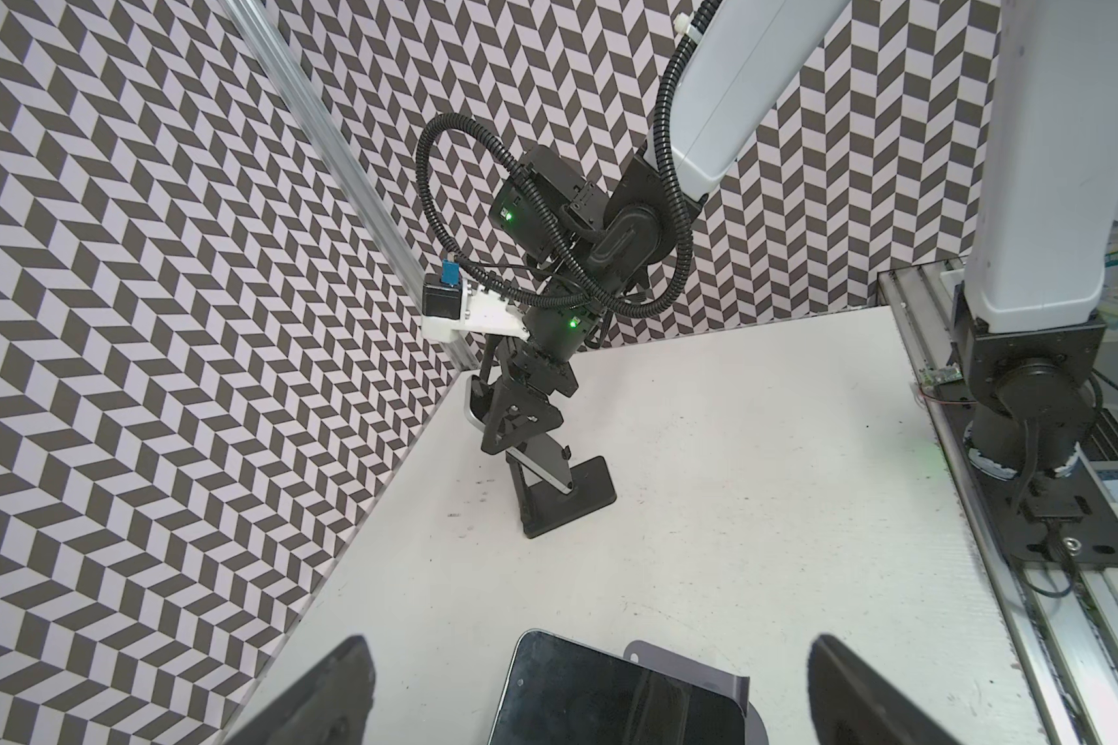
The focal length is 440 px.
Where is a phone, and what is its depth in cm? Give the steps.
Position in the image: (584, 705)
Opposite edges: (502, 695), (722, 695)
Span in the image = 722 - 502 = 220 px
Real span ~ 13.4 cm
Depth = focal length * real span / span in the image = 440 * 13.4 / 220 = 26.8 cm
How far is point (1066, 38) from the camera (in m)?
0.195
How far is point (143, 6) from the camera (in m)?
0.481
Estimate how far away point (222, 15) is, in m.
0.550
